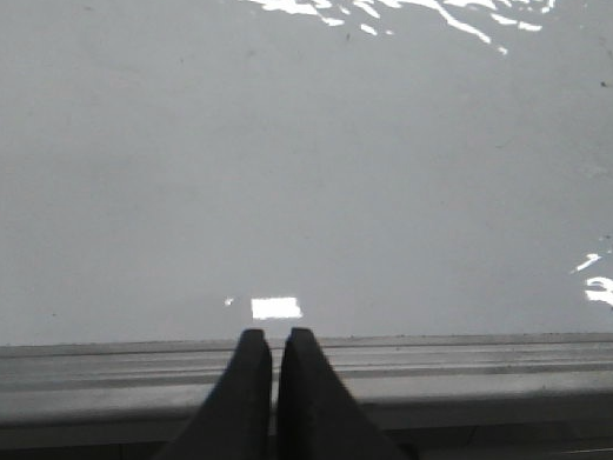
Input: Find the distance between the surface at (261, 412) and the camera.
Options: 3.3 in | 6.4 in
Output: 3.3 in
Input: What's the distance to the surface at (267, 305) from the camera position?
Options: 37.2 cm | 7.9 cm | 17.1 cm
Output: 17.1 cm
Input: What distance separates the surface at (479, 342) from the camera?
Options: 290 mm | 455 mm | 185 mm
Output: 185 mm
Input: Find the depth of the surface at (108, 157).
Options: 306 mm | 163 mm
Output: 163 mm
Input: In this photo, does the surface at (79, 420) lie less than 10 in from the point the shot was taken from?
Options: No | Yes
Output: Yes
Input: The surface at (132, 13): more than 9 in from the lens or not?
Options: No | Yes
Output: No
